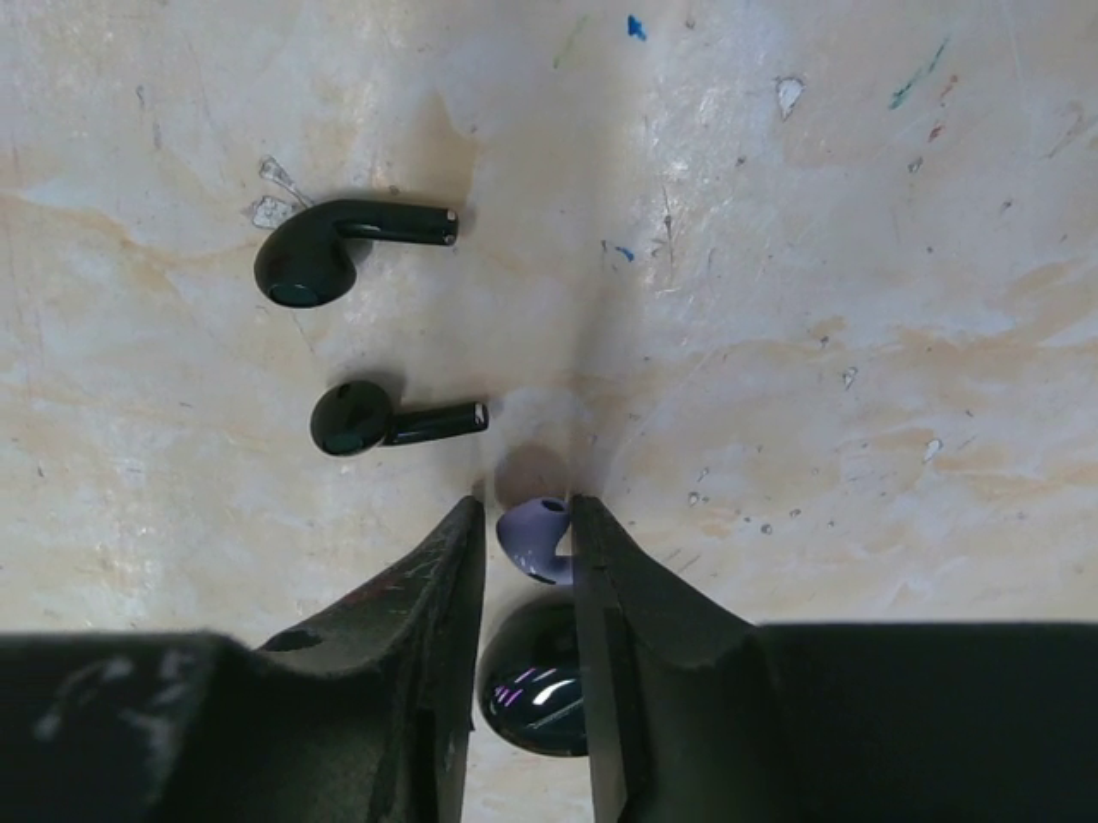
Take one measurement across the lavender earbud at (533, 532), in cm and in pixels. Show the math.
True size ≈ 1.8 cm
Endpoints: (531, 501), (536, 578)
Size in the image = √((536 − 531)² + (578 − 501)²) = 77 px
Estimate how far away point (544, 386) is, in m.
0.132
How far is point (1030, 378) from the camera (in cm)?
13.5
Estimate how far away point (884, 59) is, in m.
0.101
